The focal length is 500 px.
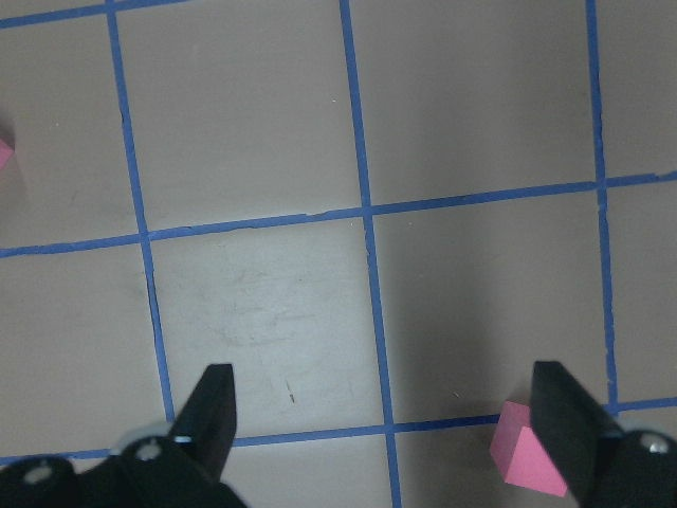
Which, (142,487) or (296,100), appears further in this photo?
(296,100)

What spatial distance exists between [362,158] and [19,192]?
362 mm

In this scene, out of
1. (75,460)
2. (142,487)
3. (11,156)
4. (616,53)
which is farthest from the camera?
(75,460)

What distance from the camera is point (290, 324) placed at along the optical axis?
0.524 metres

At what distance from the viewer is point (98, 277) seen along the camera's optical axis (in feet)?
1.726

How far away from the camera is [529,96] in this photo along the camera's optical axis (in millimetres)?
491

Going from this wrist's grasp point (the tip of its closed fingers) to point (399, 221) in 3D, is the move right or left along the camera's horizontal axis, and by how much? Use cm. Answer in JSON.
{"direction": "right", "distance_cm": 4.2}

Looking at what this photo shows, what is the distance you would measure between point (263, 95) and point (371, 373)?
309mm

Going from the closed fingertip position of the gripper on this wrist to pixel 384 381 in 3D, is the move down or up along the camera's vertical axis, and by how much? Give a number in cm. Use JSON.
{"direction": "down", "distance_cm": 9.9}

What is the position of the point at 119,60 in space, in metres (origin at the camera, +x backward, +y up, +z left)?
(-0.502, 0.195, 0.232)

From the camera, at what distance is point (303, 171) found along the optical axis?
507 millimetres

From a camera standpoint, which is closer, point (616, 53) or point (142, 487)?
point (142, 487)

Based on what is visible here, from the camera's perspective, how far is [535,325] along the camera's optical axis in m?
0.515

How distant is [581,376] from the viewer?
51.9cm

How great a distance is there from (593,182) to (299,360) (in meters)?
0.353

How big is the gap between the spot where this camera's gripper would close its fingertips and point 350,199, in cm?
36.1

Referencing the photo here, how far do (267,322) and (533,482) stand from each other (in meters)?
0.304

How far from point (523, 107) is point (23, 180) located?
520 mm

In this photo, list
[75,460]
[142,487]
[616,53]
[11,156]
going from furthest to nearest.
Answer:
[75,460] > [11,156] > [616,53] > [142,487]

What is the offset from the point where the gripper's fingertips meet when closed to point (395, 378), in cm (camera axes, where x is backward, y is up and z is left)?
(-36.7, -9.5, -4.0)

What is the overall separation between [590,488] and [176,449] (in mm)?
81

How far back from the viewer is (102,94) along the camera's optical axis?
506 millimetres

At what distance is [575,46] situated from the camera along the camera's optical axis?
48.5 cm

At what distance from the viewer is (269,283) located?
0.520 metres

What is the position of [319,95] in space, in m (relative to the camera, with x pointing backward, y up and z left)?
(-0.498, 0.158, 0.027)

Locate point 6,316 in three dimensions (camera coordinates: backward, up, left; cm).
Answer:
(-53.4, -7.0, 36.9)
